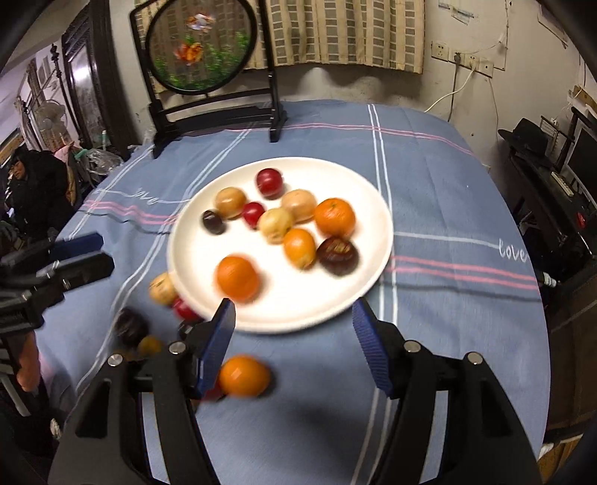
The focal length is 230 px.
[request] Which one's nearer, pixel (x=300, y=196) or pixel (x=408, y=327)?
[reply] pixel (x=408, y=327)
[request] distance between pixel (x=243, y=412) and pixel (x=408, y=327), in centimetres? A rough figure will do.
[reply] 16
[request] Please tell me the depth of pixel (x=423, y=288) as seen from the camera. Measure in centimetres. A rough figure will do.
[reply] 20
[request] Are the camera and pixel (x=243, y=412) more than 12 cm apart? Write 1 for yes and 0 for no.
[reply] 1
